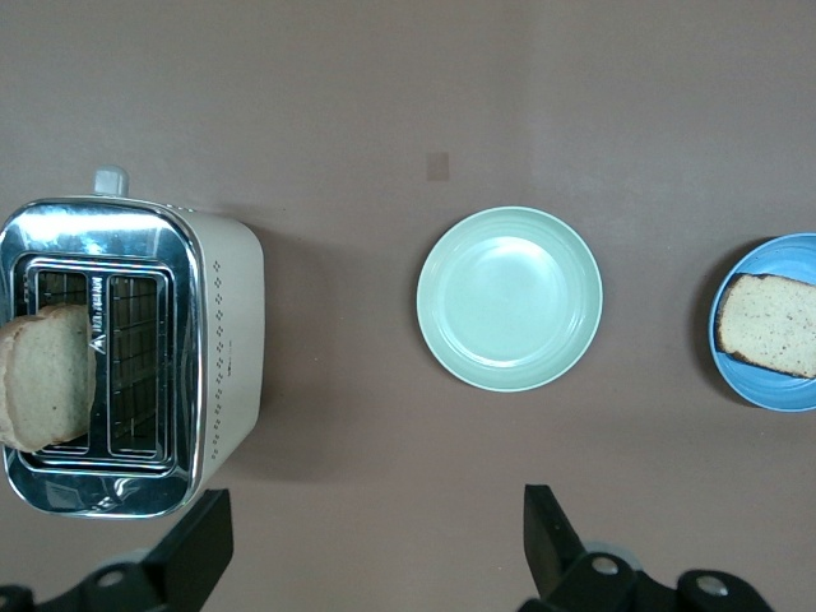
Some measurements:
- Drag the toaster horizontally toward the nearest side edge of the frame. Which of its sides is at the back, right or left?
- right
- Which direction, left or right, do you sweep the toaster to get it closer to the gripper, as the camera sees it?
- right
